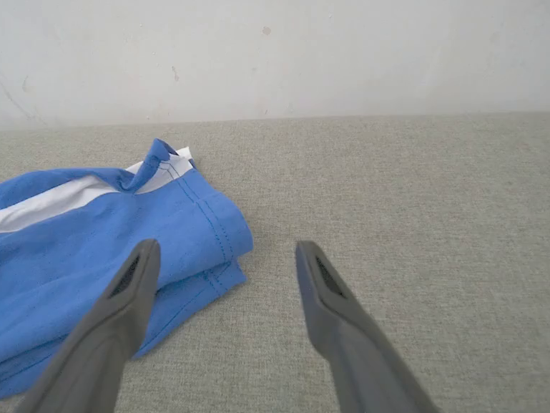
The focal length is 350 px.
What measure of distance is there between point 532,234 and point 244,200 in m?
0.189

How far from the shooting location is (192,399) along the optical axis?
0.165m

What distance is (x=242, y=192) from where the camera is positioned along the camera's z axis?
270 mm

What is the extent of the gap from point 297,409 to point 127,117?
0.473m

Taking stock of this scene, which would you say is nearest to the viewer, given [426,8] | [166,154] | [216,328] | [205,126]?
[216,328]

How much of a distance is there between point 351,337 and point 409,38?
0.446 meters

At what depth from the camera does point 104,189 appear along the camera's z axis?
0.250m

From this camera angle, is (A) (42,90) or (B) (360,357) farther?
(A) (42,90)

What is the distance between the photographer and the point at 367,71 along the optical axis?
0.464 m

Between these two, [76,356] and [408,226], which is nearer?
[76,356]

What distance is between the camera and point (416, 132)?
0.343m

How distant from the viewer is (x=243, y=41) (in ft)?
1.421

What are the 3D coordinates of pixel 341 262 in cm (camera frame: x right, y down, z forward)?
(3.9, 3.4, 22.3)

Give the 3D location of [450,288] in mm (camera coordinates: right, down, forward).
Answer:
(98, 47, 213)

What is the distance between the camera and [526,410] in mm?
170

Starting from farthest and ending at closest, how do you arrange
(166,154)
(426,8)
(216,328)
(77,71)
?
(77,71) > (426,8) > (166,154) > (216,328)

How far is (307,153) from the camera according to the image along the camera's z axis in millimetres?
313

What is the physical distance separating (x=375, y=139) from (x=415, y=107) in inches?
8.28

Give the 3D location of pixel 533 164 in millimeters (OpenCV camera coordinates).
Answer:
(203, -33, 301)

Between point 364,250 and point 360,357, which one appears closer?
point 360,357

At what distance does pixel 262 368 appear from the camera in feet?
0.579

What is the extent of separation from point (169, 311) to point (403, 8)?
40.8 centimetres

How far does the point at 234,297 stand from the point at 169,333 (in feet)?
0.134
